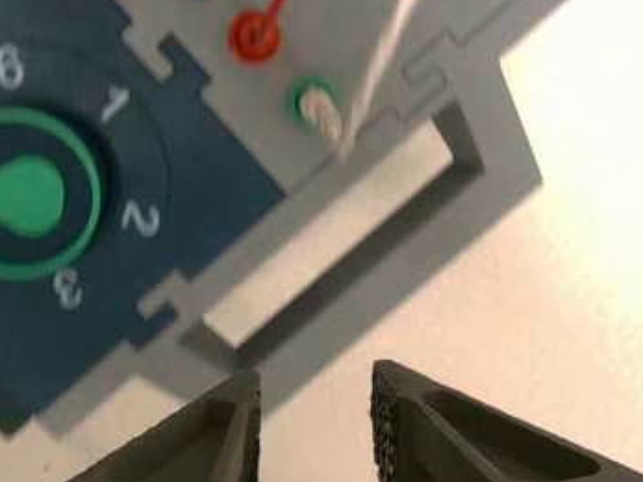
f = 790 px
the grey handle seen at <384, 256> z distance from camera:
9.1 inches
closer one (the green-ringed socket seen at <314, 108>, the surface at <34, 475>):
the green-ringed socket seen at <314, 108>
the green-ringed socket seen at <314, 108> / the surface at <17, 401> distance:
4.7 inches
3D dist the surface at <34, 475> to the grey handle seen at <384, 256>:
7.5 inches
